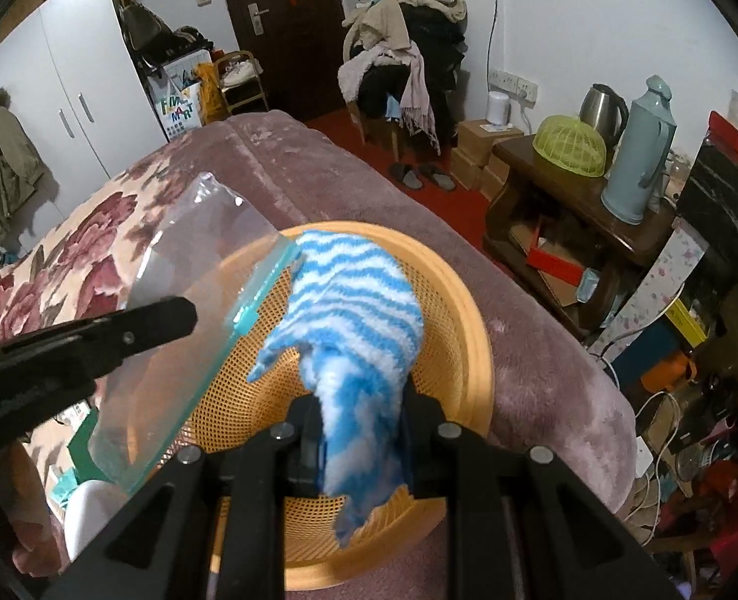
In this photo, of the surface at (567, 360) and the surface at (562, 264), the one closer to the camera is the surface at (567, 360).
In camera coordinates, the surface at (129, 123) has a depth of 1028 millimeters.
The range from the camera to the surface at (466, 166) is 1266 millimeters.
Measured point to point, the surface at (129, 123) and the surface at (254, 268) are 1746 millimeters apart.
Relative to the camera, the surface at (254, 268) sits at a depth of 147 millimeters.
